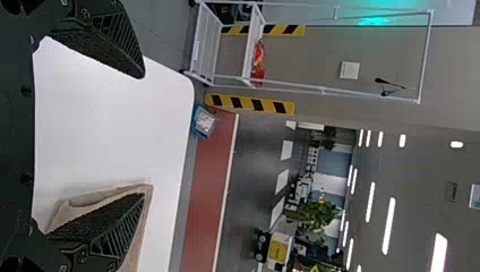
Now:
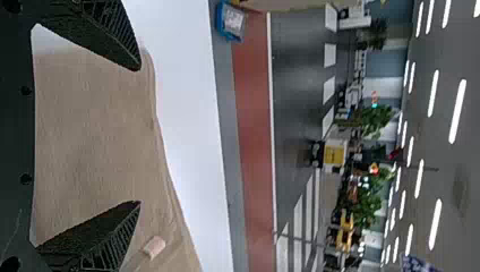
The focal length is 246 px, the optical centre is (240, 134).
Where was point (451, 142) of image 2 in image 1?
[384, 253]
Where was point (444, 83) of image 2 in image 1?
[379, 195]
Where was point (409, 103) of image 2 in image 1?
[351, 203]
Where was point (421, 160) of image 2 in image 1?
[359, 266]
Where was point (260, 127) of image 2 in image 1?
[210, 217]
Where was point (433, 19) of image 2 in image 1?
[371, 137]
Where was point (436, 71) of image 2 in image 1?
[373, 183]
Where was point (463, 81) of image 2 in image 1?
[392, 199]
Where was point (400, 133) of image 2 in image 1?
[342, 231]
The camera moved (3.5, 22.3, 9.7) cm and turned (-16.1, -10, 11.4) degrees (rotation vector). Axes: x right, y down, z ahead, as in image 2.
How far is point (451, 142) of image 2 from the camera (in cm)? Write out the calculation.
Same point in image 1: (384, 253)
Lens distortion: small
Corrected for the turn = (384, 253) rotated by (16.1, 10, -11.4) degrees = (450, 151)
Shift in y = 151 − 142 = 9 px, too small to triangulate
Estimated depth ≈ 499.3 cm
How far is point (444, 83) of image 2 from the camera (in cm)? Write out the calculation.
Same point in image 1: (379, 195)
Lens distortion: small
Corrected for the turn = (379, 195) rotated by (16.1, 10, -11.4) degrees = (443, 92)
Shift in y = 92 − 83 = 9 px, too small to triangulate
Estimated depth ≈ 590.4 cm
